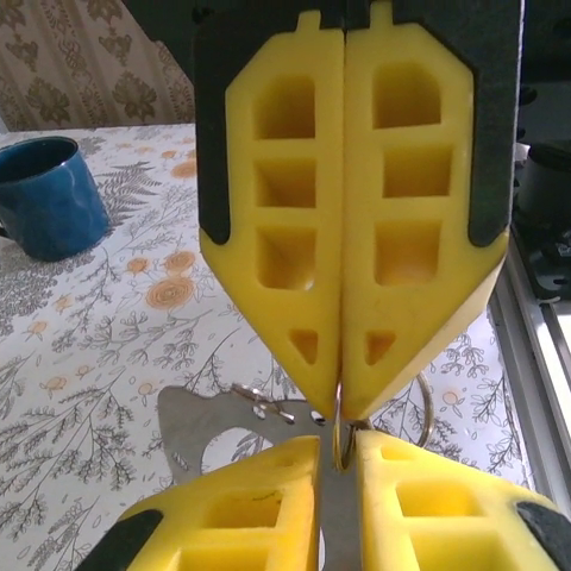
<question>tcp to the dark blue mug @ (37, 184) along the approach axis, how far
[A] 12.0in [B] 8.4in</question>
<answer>[A] 12.0in</answer>
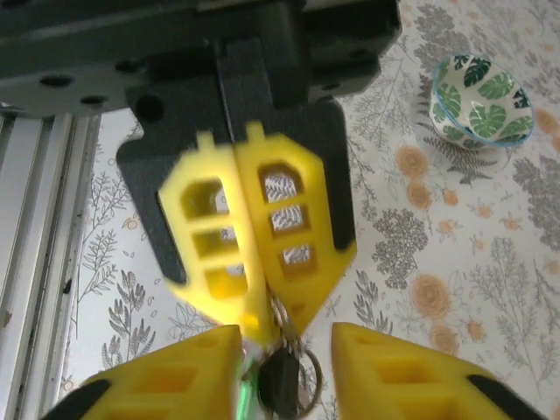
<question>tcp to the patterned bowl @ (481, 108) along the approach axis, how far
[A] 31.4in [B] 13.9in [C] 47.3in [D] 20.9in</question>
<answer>[B] 13.9in</answer>
